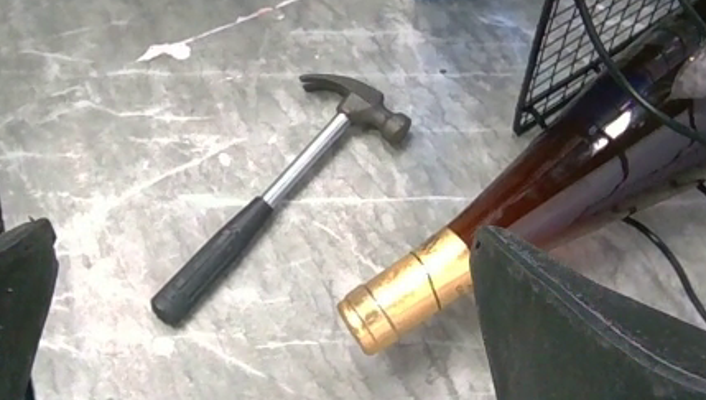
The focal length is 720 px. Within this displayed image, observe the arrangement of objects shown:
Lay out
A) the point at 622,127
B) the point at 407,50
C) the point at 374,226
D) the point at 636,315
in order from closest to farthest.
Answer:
the point at 636,315 < the point at 622,127 < the point at 374,226 < the point at 407,50

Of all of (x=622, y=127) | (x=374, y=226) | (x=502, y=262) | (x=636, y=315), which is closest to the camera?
(x=636, y=315)

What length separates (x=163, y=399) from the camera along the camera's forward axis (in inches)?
14.19

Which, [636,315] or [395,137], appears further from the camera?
[395,137]

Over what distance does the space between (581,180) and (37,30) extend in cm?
34.0

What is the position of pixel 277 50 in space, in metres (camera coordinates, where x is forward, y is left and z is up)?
(0.421, 0.046, 0.090)

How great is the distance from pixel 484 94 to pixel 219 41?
16.0cm

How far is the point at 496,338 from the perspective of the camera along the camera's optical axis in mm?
134

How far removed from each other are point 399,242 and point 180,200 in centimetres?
12.3

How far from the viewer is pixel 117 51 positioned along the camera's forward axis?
0.429m

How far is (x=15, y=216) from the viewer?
1.305 feet

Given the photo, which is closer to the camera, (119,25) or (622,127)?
(622,127)

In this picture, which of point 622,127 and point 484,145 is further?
point 484,145

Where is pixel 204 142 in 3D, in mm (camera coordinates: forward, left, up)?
(405, 86, 33)

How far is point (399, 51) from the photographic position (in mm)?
416

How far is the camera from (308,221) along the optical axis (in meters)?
0.386

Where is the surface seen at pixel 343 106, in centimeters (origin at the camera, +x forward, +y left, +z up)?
(38.9, 0.6, 5.2)

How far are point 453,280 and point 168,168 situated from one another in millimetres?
178

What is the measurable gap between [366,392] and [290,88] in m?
0.174

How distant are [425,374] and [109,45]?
0.889 feet

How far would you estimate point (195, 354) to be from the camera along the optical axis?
367mm

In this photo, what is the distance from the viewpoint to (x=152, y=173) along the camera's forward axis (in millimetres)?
401

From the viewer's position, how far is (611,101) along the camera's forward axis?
333 millimetres
